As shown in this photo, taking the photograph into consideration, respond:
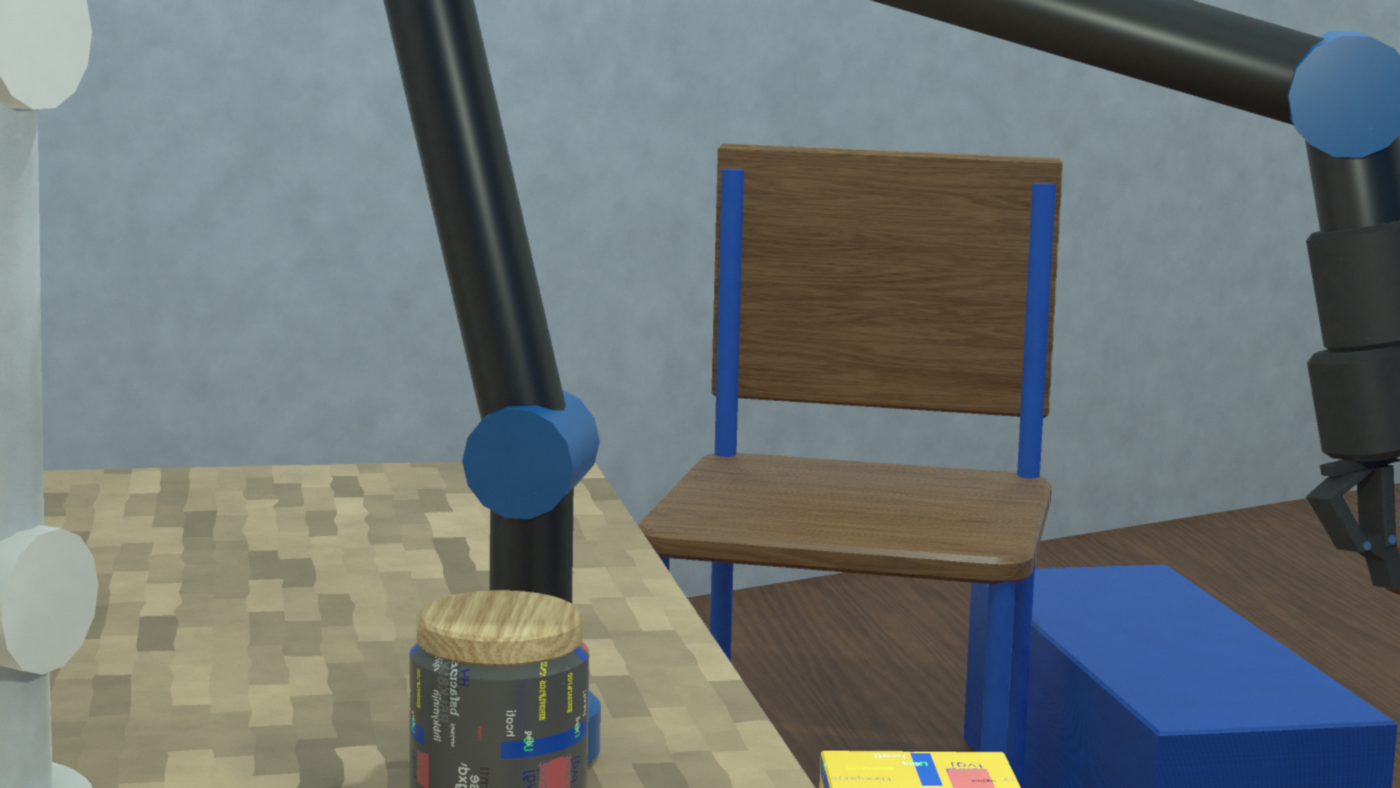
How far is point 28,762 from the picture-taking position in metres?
1.144

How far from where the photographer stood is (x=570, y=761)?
3.665ft

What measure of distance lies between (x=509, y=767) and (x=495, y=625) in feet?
0.224

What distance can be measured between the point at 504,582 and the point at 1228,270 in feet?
11.073

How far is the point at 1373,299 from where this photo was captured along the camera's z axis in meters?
1.179

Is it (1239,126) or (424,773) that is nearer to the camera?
(424,773)

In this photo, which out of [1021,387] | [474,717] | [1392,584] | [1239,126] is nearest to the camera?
[474,717]

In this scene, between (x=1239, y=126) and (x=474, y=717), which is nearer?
(x=474, y=717)

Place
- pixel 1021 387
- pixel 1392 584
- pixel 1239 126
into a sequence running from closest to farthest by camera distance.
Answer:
pixel 1392 584 → pixel 1021 387 → pixel 1239 126

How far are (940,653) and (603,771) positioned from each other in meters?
2.348

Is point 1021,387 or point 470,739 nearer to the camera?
point 470,739

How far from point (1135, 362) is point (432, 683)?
3399 mm

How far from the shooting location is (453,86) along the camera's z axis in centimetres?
124.1

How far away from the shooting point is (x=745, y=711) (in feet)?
4.643

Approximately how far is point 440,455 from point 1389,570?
97.92 inches

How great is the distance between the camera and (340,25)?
334.9 centimetres

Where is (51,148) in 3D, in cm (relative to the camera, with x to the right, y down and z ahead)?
(-89.3, -33.8, 314.9)

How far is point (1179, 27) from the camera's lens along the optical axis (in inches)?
46.64

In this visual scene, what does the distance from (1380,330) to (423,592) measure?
0.746 metres

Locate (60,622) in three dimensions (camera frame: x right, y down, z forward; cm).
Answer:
(-31.8, 11.4, 113.7)

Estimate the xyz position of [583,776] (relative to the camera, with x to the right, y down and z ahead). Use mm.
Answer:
(-58, 190, 1133)

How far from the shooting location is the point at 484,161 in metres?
1.250

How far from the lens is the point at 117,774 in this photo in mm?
1285
